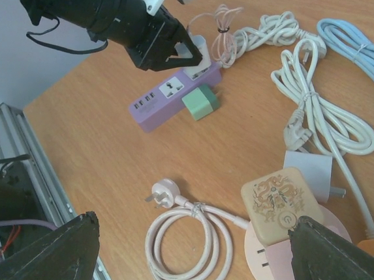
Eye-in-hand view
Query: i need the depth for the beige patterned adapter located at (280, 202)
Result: 21.5 cm.
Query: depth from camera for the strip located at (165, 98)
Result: 40.3 cm.
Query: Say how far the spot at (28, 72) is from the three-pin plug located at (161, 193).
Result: 48.7 cm.
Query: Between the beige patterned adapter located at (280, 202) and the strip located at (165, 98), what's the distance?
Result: 24.9 cm.
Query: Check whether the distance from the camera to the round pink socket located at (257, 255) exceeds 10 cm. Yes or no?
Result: Yes.
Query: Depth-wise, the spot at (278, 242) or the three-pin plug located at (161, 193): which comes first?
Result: The spot at (278, 242).
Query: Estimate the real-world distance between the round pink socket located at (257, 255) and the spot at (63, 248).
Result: 22.7 cm.
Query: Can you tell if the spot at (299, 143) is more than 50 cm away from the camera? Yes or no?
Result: No.
